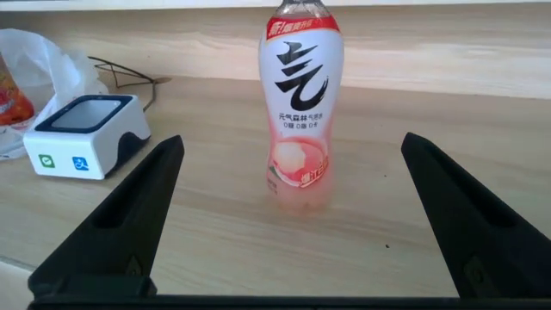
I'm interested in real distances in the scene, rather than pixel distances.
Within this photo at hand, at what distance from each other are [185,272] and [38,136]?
0.251 m

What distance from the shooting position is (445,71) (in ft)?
1.574

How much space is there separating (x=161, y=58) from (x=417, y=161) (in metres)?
0.703

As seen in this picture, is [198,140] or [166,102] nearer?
[198,140]

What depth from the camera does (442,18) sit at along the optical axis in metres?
0.441

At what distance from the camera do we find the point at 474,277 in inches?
3.08

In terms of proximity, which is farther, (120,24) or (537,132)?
(120,24)

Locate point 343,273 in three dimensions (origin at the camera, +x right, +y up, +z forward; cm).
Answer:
(5.5, -9.5, 22.5)

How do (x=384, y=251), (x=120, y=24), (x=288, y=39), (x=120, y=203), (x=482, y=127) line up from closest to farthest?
(x=120, y=203) → (x=288, y=39) → (x=384, y=251) → (x=482, y=127) → (x=120, y=24)

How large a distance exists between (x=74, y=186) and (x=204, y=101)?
0.269 m

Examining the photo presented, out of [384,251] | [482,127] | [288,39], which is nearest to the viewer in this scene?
[288,39]

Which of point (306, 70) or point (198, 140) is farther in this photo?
point (198, 140)

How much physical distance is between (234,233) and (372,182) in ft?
0.518

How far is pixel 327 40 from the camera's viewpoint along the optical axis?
7.45 inches

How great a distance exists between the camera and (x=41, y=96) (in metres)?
0.548

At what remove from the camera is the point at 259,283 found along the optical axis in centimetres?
22.1

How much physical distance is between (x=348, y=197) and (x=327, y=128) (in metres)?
0.096

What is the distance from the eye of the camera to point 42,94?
21.66 inches

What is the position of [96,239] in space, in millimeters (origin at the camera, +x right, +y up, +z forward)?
(-45, -22, 71)

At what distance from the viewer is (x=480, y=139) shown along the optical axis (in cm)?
37.1

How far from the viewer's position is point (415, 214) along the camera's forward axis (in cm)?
27.0

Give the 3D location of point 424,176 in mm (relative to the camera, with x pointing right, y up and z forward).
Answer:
(54, -8, 102)

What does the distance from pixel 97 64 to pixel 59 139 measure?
538 mm
